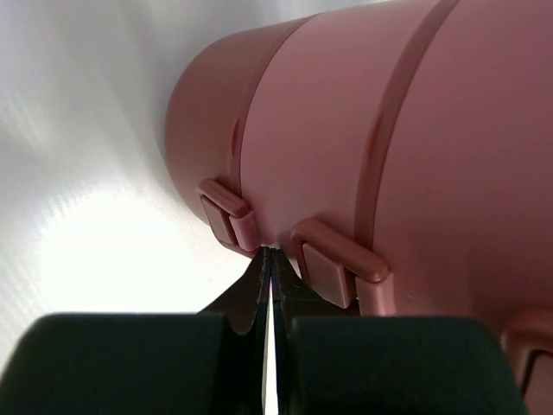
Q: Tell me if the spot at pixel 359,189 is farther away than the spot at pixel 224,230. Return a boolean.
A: False
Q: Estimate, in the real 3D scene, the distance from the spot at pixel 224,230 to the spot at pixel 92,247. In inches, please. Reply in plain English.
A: I'd say 3.6 inches.
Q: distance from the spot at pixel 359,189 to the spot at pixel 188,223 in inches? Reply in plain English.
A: Looks like 6.4 inches.
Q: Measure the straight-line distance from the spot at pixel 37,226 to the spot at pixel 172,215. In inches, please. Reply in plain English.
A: Estimated: 3.1 inches.
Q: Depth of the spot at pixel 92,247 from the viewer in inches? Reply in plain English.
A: Close to 7.9 inches.
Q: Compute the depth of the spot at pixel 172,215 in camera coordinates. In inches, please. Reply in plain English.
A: 9.2 inches, roughly.
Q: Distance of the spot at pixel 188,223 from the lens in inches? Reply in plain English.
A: 9.7 inches or so.
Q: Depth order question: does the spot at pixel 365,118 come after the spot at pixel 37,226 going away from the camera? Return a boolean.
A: False
